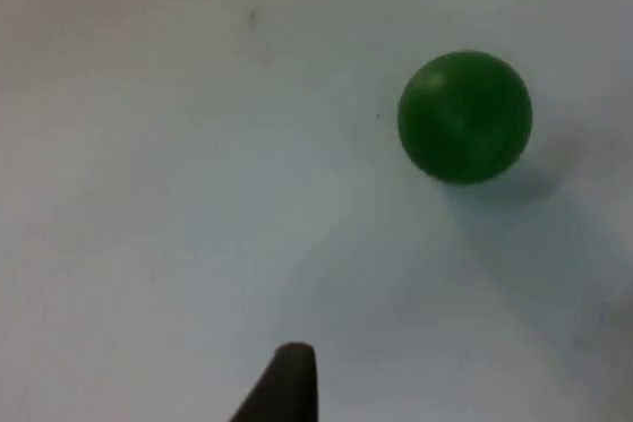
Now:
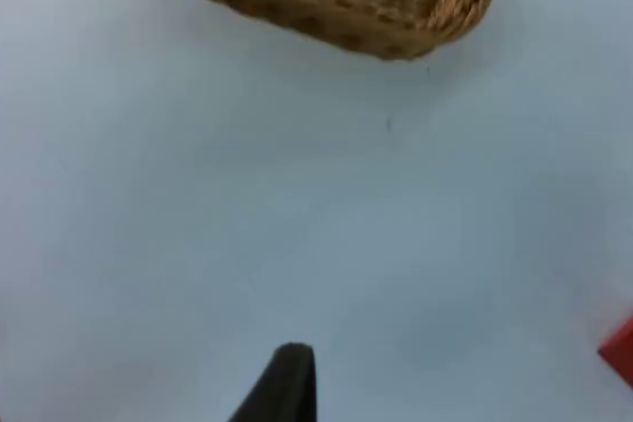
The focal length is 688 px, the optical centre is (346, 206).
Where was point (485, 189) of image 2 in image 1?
hidden
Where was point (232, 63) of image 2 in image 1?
out of view
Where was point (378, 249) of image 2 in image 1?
[226, 289]
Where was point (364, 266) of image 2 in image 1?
[196, 330]
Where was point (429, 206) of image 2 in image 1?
[330, 182]
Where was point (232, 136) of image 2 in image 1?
out of view
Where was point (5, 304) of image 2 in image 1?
out of view
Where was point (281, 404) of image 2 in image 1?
on the gripper
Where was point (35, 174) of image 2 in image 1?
out of view
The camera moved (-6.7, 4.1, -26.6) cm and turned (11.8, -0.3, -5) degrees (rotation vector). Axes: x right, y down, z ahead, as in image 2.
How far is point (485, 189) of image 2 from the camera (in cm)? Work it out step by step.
Same point in image 1: hidden, so can't triangulate
Estimated depth ≈ 51.6 cm
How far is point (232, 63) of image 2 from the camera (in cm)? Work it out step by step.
Same point in image 1: out of view, so can't triangulate
Estimated depth ≈ 55.2 cm
